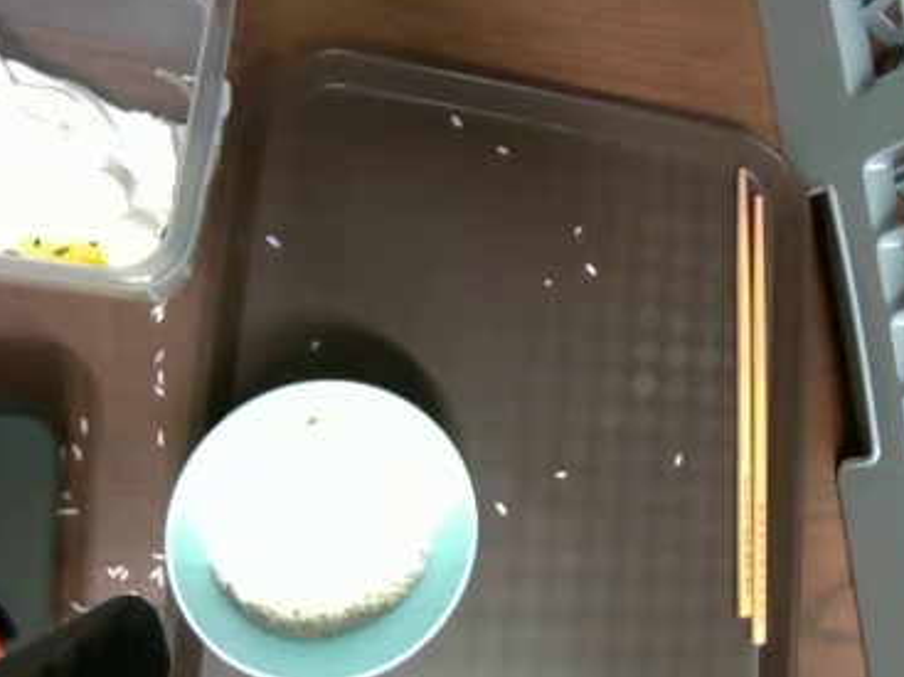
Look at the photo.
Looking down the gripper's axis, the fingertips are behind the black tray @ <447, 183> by 0.320 metres.
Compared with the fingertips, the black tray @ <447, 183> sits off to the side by 0.050 metres left.
